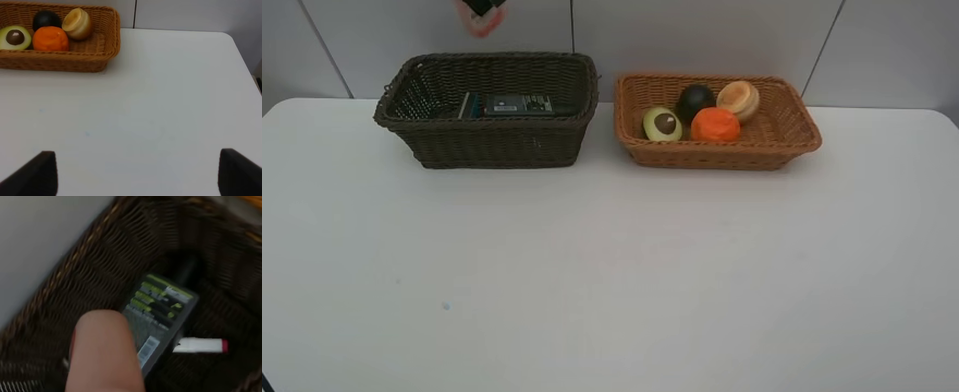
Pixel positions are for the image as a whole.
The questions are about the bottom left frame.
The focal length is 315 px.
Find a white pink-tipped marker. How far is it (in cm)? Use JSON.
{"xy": [200, 345], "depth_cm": 31.6}
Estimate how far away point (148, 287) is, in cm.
31.0
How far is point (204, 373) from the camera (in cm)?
32.6
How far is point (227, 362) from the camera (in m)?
0.314
